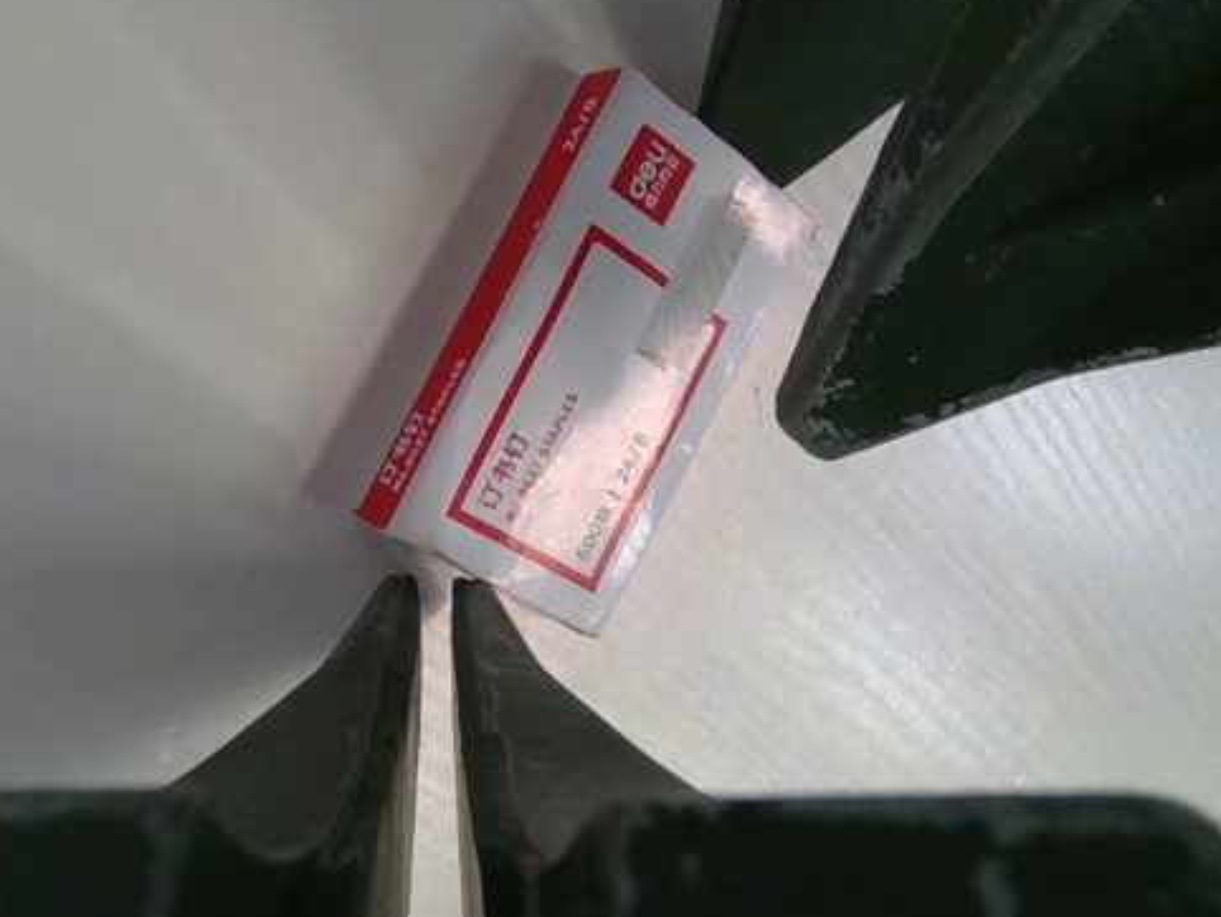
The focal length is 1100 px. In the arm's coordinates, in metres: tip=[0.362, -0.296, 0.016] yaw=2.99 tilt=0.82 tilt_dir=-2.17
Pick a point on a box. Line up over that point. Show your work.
Box: pixel (553, 429)
Going straight down, the gripper lands at: (415, 595)
Gap right in the picture ≈ 0.016 m
Gap up in the picture ≈ 0.024 m
Picture right, in the arm's axes = (cos(yaw), sin(yaw)) = (cos(2.99), sin(2.99)) = (-0.989, 0.151)
Picture up, in the arm's axes = (-sin(yaw), cos(yaw)) = (-0.151, -0.989)
Move = gap right × picture right + gap up × picture up = 0.016 × (-0.989, 0.151) + 0.024 × (-0.151, -0.989) = (-0.019, -0.021) m
New position = tip + move = (0.362, -0.296) + (-0.019, -0.021) = (0.343, -0.317) m
Length of the move = √((-0.019)² + (-0.021)²) = 0.028 m
Lined up to begin with (within 0.02 m)? 0.028 ≥ 0.02, so no
